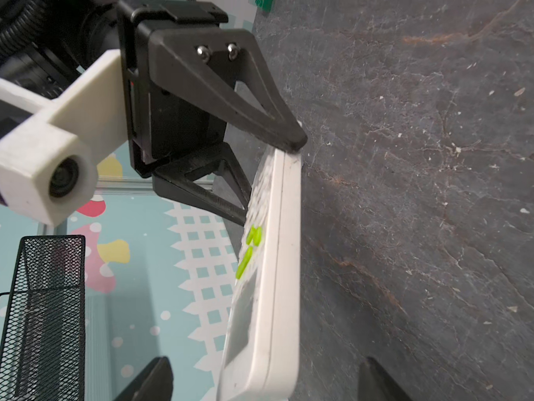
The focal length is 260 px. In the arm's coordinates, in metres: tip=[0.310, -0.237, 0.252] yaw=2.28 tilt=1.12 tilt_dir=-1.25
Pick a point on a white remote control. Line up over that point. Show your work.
White remote control: at (259, 374)
Going straight down, the gripper lands at: (260, 374)
Error right in the picture ≈ 0.018 m
Error up in the picture ≈ 0.013 m
Picture right, in the arm's axes = (cos(yaw), sin(yaw)) = (cos(2.28), sin(2.28)) = (-0.651, 0.759)
Picture up, in the arm's axes = (-sin(yaw), cos(yaw)) = (-0.759, -0.651)
Move = error right × picture right + error up × picture up = 0.018 × (-0.651, 0.759) + 0.013 × (-0.759, -0.651) = (-0.022, 0.005) m
Goal = tip + move = (0.310, -0.237) + (-0.022, 0.005) = (0.288, -0.232) m
Distance to move = √((-0.022)² + 0.005²) = 0.023 m
Already lined up (within 0.02 m)? 0.023 ≥ 0.02, so no
